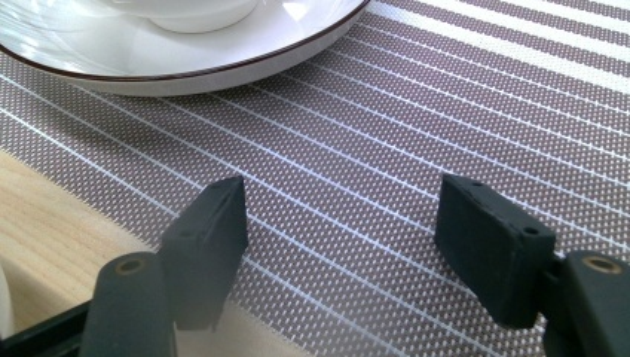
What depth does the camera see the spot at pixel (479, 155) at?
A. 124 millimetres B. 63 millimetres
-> A. 124 millimetres
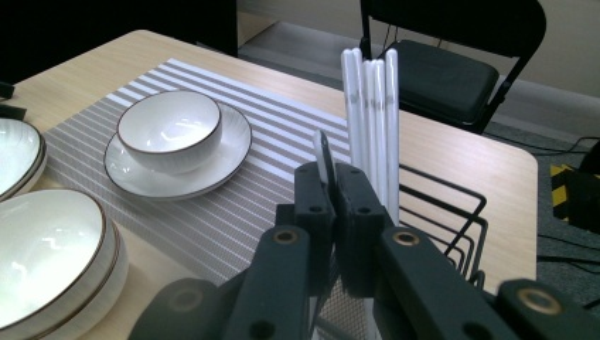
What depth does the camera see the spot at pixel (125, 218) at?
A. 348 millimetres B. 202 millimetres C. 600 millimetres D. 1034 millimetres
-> A. 348 millimetres
